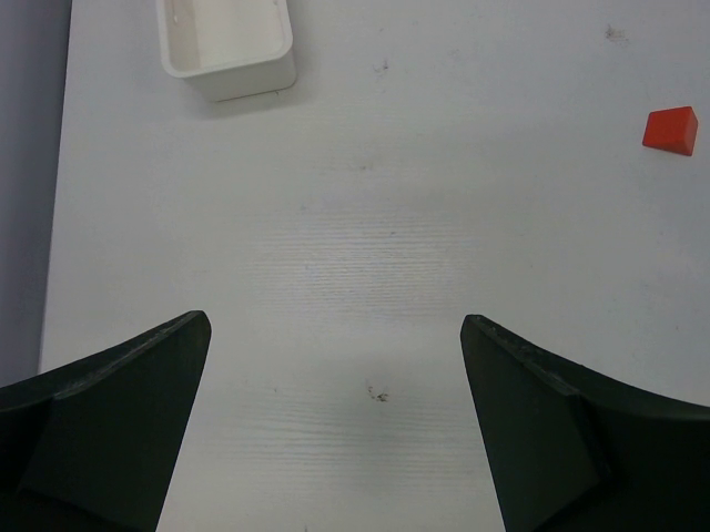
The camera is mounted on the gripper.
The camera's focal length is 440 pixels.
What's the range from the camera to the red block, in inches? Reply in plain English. The depth at the red block is 13.1 in.
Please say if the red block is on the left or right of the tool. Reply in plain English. For alignment with the red block, the direction of travel is right.
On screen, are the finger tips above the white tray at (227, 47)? No.
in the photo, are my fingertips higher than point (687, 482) Yes.
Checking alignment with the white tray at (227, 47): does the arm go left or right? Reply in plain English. To line up with the white tray, the gripper must shift left.
